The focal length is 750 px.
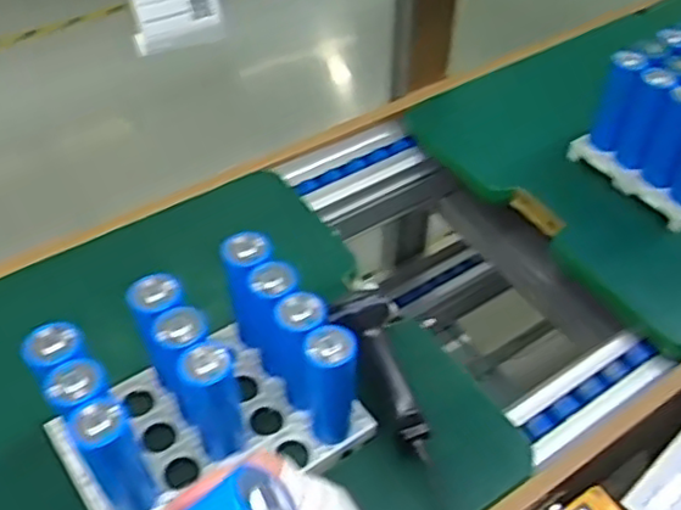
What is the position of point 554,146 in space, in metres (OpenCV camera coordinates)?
(0.280, -0.141, 0.960)

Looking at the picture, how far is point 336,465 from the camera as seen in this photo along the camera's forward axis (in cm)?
67.7

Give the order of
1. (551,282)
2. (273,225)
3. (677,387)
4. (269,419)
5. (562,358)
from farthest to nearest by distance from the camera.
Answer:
1. (562,358)
2. (551,282)
3. (273,225)
4. (677,387)
5. (269,419)

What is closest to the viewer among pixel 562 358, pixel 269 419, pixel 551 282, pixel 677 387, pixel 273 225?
pixel 269 419

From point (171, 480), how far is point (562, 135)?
2.076 feet

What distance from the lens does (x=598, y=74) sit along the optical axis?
887 mm

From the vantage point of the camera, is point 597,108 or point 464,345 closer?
point 597,108

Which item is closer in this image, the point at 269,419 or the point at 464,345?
the point at 269,419

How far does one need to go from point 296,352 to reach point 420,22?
58.8 cm

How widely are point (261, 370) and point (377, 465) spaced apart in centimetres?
14.4

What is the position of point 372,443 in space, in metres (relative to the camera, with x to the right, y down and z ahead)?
(0.029, 0.171, 0.672)

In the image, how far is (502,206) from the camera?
1.00 metres

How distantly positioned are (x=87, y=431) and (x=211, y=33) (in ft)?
0.95

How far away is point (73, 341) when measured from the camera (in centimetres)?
58.9

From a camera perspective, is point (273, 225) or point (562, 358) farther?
point (562, 358)

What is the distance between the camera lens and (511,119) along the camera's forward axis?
96.5 centimetres

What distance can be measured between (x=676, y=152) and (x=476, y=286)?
498 millimetres

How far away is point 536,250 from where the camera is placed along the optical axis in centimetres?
99.7

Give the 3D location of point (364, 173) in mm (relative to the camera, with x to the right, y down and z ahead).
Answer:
(35, -113, 1035)

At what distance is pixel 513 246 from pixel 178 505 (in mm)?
756

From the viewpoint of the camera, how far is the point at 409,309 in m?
1.38

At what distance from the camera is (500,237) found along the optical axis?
3.415 feet

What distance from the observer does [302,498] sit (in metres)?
0.34
